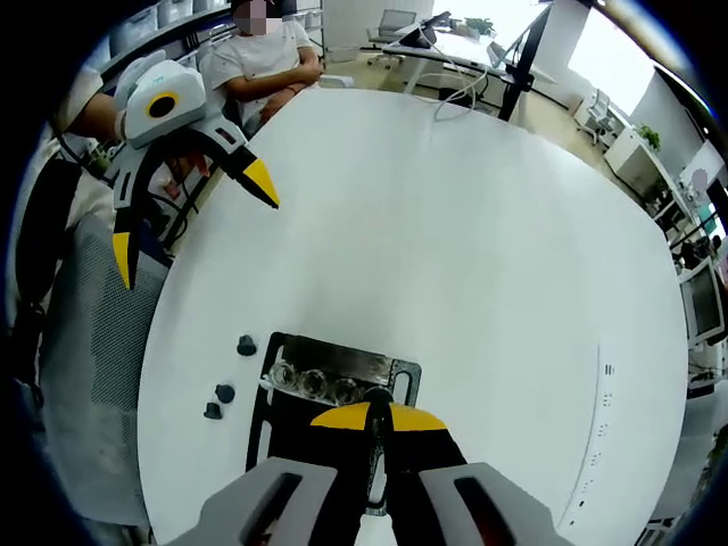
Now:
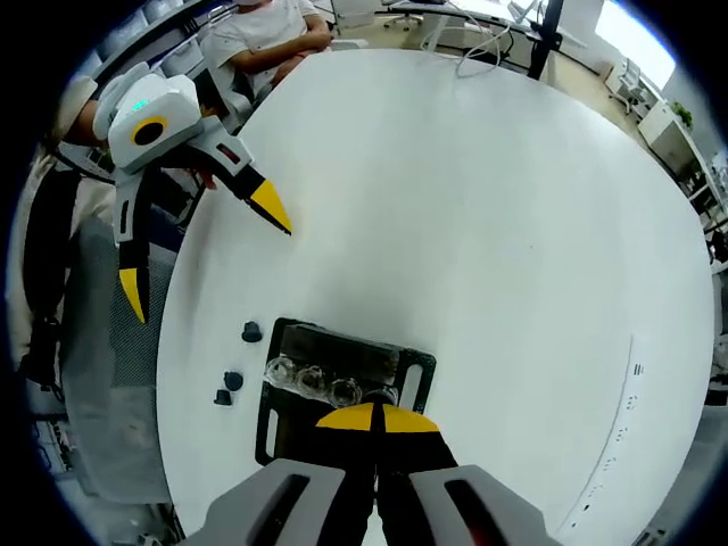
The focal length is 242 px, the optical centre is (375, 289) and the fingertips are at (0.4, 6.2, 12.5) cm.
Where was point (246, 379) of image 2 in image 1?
[238, 391]
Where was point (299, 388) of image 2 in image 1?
[300, 391]
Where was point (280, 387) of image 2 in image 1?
[282, 390]
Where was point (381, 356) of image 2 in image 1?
[376, 360]
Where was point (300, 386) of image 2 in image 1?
[301, 388]
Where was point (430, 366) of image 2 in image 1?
[416, 374]
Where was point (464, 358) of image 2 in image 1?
[445, 367]
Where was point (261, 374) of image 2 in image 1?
[255, 385]
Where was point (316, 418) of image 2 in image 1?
[311, 418]
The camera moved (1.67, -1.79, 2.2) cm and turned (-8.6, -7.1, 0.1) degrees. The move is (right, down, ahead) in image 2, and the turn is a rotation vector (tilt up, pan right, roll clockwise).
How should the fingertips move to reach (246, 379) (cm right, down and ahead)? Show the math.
In image 1: (238, 391)
Lens distortion: too large to triangulate
Estimated depth ≈ 19.4 cm
Right of the camera ≈ -12.2 cm
Down from the camera ≈ 8.4 cm
From the fingertips = (right, down, depth) - fingertips = (-12.2, 8.4, 19.4) - (0.4, 6.2, 12.5) = (-12.6, 2.2, 6.9) cm
Between the fingers? no
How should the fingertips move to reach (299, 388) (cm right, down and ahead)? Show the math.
In image 1: (300, 391)
Lens distortion: small
Without the rotation = (300, 391) rotated by (8.6, 7.1, -0.1) degrees = (335, 348)
Shift in y = 348 - 388 = -40 px
Pixels from centre = 348 - 289 = 59 px
Depth = (focal length · move down - pixels from centre · move ahead) / shift = (242 · (-1.79) - 59 · 2.2) / (-40) = (-433.18 - 129.8) / (-40) = -562.98 / (-40) = 14.1 cm
Right of the camera ≈ -4.9 cm
Down from the camera ≈ 6.4 cm
From the fingertips = (right, down, depth) - fingertips = (-4.9, 6.4, 14.1) - (0.4, 6.2, 12.5) = (-5.3, 0.2, 1.6) cm
Between the fingers? no
